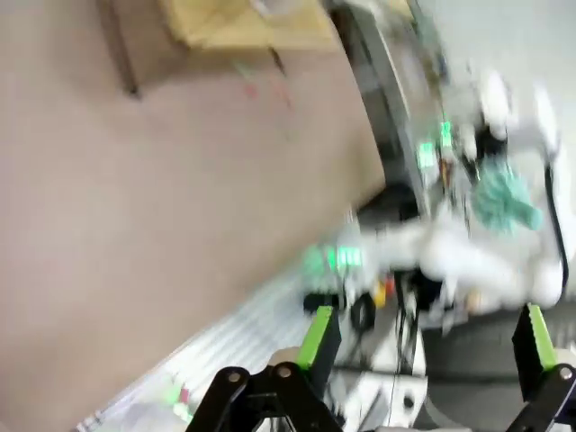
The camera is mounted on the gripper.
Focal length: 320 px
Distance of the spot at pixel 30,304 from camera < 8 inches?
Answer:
no
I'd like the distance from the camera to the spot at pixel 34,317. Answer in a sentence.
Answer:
I'd say 11.8 inches.
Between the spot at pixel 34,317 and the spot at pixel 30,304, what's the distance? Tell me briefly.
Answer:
Roughly 0.7 inches.
